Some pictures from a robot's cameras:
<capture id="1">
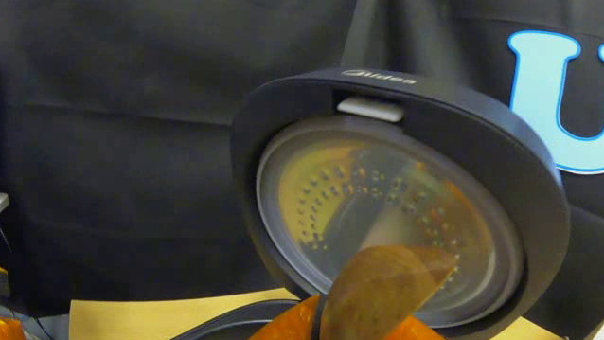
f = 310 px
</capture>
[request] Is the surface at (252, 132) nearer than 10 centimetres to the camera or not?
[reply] No
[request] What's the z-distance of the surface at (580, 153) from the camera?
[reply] 44.2 centimetres
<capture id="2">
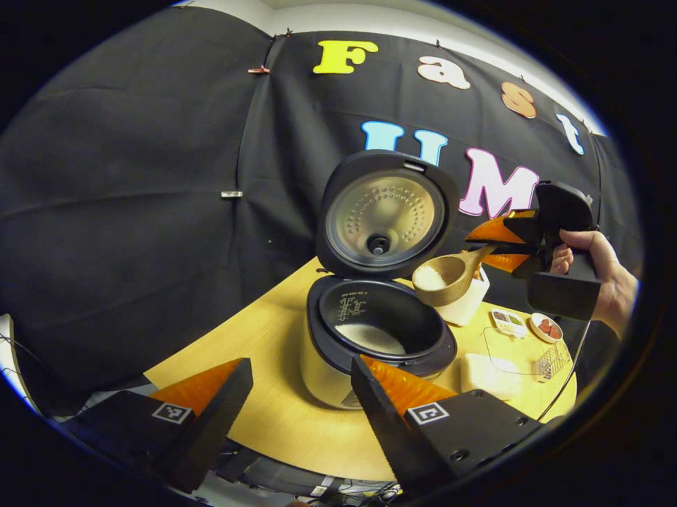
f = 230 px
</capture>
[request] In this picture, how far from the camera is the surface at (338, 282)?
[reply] 38.7 centimetres
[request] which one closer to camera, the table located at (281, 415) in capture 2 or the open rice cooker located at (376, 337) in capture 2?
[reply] The table
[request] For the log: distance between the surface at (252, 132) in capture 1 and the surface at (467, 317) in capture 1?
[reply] 20.3 centimetres
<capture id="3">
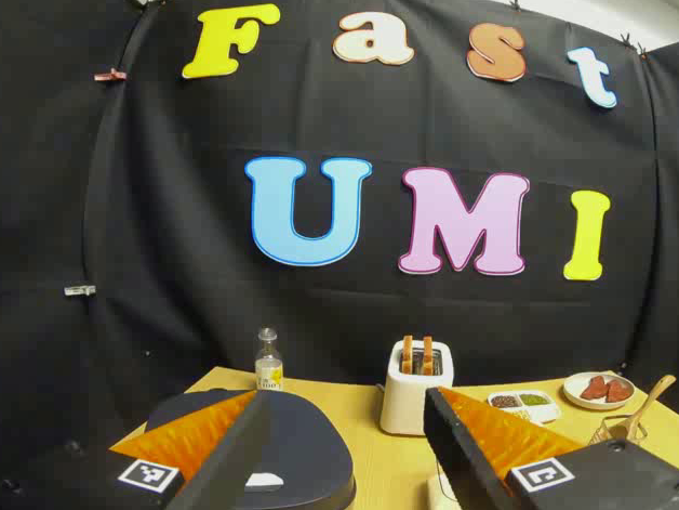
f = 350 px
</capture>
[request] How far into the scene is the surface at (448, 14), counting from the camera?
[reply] 78.2 centimetres
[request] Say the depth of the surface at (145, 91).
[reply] 87.6 centimetres
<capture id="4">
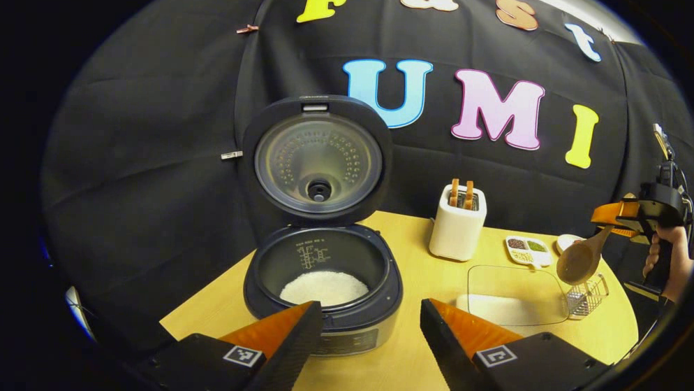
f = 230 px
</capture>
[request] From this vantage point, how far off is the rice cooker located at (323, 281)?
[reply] 40.3 centimetres
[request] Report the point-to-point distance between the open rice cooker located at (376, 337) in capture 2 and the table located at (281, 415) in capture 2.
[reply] 24.2 centimetres
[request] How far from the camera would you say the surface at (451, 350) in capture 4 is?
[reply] 7.1 centimetres
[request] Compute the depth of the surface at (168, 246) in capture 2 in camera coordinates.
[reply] 60.4 centimetres
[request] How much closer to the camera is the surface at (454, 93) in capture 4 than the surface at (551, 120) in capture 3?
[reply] 14.5 centimetres
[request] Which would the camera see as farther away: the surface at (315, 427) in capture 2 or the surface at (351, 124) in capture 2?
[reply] The surface at (351, 124) in capture 2
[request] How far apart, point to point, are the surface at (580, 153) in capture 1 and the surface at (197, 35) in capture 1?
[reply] 108.4 centimetres
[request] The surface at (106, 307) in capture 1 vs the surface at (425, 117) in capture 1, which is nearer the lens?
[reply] The surface at (425, 117) in capture 1
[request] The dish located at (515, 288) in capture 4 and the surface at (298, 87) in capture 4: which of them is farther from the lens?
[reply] The surface at (298, 87) in capture 4
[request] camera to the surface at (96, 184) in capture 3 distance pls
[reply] 85.1 centimetres
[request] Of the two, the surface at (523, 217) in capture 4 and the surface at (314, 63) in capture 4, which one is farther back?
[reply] The surface at (314, 63) in capture 4
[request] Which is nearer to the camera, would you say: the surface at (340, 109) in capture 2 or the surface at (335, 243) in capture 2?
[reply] The surface at (335, 243) in capture 2
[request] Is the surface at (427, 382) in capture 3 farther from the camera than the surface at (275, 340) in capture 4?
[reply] Yes
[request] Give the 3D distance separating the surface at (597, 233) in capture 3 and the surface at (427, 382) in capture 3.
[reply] 68.6 centimetres
